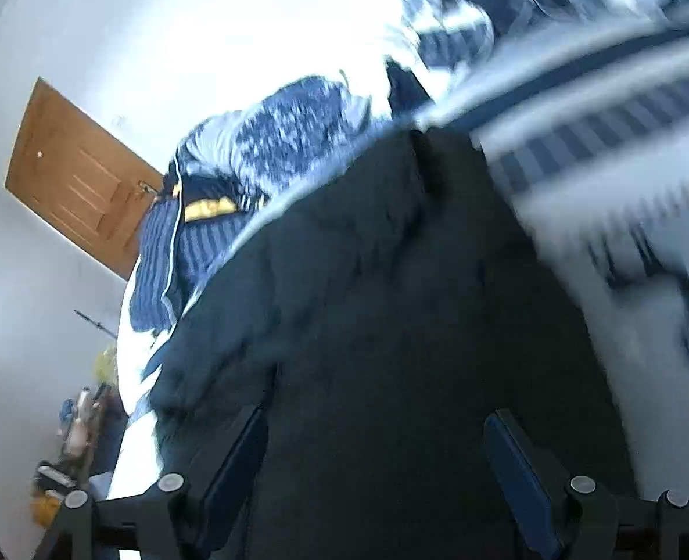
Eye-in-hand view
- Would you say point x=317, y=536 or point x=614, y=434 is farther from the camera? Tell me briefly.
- Probably point x=317, y=536.
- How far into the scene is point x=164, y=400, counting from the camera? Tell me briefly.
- Around 41.8cm.
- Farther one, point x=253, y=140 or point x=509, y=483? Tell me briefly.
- Looks like point x=253, y=140.
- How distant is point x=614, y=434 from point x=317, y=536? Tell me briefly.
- Around 18.1cm, point to point.
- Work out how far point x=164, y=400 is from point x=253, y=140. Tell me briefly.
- ~61.8cm
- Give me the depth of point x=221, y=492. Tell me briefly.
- 7.0cm or so.
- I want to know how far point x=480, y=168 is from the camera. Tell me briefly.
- That's 27.4cm.
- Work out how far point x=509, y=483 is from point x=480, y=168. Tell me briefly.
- That's roughly 25.5cm.
